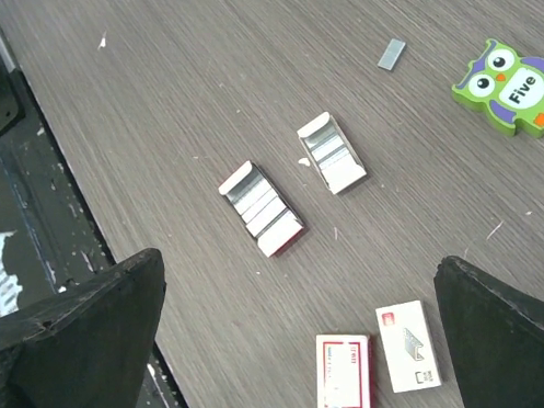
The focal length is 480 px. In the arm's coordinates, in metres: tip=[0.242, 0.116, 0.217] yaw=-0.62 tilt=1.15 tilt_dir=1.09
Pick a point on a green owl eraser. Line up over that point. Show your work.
Green owl eraser: at (509, 88)
Spot straight below the gripper: (384, 272)
Gap right in the image: about 0.096 m
Gap up in the image: about 0.124 m
Image right, in the arm's axes = (cos(yaw), sin(yaw)) = (cos(-0.62), sin(-0.62)) = (0.814, -0.581)
Image up, in the arm's axes = (-sin(yaw), cos(yaw)) = (0.581, 0.814)
Move = gap right * image right + gap up * image up = 0.096 * (0.814, -0.581) + 0.124 * (0.581, 0.814) = (0.150, 0.045) m
Target = tip + move = (0.242, 0.116) + (0.150, 0.045) = (0.392, 0.161) m
Length of the move = sqrt(0.150^2 + 0.045^2) = 0.157 m
Lined up to begin with (within 0.02 m)? 0.157 >= 0.02, so no
